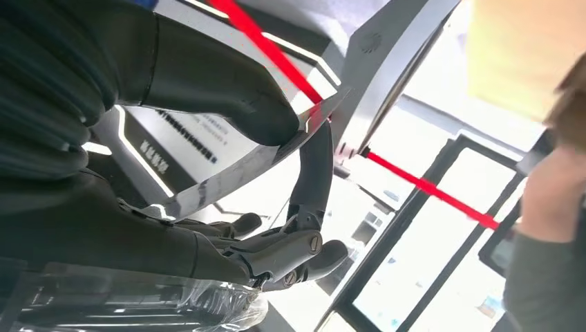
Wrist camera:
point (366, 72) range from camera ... 115 cm
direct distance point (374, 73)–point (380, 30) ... 18 cm
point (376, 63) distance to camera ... 114 cm
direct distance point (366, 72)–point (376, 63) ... 5 cm
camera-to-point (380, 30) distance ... 116 cm
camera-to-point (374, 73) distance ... 114 cm
